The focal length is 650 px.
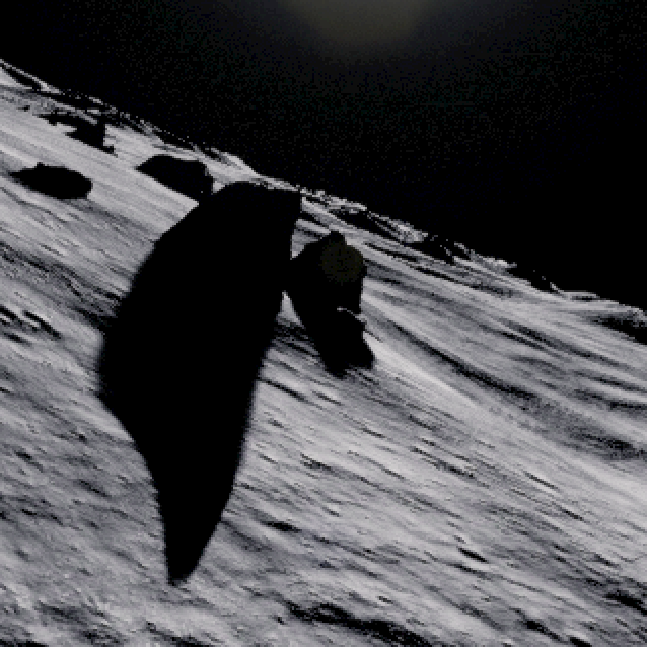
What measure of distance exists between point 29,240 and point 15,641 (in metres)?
20.3

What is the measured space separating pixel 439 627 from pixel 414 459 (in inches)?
373

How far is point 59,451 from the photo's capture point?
13056mm

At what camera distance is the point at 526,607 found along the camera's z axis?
15090 millimetres

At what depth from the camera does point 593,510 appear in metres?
25.8

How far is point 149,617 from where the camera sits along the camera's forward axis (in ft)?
32.5

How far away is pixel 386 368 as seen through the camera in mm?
36064

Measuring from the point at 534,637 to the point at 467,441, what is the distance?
13.7m

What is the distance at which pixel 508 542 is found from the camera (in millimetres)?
18398

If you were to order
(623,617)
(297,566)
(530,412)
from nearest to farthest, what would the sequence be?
1. (297,566)
2. (623,617)
3. (530,412)

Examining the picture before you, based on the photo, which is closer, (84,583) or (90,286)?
(84,583)

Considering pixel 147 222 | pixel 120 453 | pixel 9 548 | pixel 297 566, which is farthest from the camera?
pixel 147 222

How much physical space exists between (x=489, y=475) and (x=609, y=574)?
18.7 ft

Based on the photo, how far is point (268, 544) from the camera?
13254 millimetres

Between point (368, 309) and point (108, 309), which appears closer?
point (108, 309)

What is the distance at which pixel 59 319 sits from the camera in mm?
19913

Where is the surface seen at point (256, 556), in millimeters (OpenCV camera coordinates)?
(-1328, 4749, 12672)

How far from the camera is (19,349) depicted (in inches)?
653

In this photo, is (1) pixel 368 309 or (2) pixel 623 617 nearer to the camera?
(2) pixel 623 617

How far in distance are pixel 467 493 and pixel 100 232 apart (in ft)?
74.3

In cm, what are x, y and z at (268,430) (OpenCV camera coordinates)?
(-161, 333, 1924)

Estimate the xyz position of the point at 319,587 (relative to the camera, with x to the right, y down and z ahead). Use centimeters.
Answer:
(-6, 534, 1255)

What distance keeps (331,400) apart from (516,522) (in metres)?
8.24
